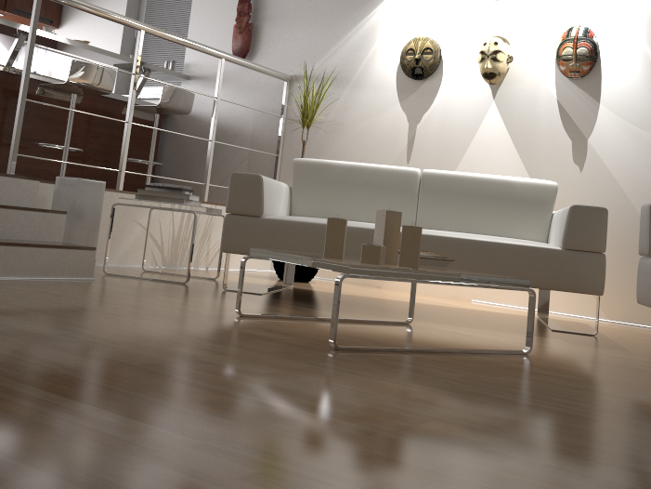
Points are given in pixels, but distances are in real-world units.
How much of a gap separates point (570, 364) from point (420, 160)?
9.72 ft

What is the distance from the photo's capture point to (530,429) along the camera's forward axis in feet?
5.47

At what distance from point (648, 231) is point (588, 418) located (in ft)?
4.97

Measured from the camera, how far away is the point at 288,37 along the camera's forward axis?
6199 millimetres

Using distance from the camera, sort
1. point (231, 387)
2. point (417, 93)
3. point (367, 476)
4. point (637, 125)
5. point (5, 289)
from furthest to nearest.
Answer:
point (417, 93) > point (637, 125) > point (5, 289) > point (231, 387) > point (367, 476)

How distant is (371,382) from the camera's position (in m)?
1.98

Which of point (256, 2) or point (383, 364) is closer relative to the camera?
point (383, 364)

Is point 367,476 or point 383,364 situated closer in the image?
point 367,476

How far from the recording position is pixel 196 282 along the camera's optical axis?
4408 mm

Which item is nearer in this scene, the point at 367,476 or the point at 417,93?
the point at 367,476

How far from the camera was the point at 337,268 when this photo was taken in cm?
251

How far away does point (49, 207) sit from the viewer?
4507 mm

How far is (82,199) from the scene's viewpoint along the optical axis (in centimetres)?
429

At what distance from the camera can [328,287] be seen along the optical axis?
509 centimetres

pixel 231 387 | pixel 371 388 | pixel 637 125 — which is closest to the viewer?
pixel 231 387

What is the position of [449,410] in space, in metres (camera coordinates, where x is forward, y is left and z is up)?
(1.76, -0.26, -0.34)

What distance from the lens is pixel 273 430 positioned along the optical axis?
4.67 ft

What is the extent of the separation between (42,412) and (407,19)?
15.5ft

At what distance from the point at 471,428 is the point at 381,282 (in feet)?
13.2

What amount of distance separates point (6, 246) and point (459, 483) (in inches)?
108

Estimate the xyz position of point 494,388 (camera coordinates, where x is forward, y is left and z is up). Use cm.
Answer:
(210, -42, -35)

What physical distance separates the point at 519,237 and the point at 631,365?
1.52 meters

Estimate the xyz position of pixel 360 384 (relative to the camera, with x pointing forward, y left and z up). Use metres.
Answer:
(1.94, -0.08, -0.32)
